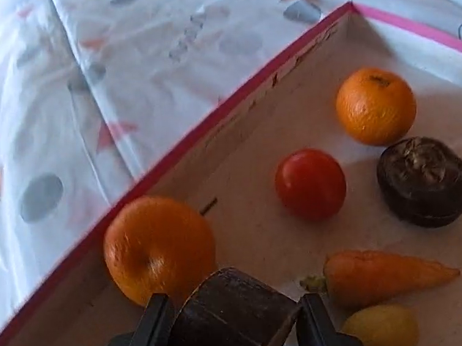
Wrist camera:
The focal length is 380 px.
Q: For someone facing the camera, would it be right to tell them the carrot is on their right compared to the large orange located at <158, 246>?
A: no
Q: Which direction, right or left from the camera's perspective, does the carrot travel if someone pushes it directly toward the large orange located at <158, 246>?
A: left
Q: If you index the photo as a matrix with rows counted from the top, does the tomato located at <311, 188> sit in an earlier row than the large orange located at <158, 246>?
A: yes
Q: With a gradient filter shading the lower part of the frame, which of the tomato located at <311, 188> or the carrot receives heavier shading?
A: the carrot
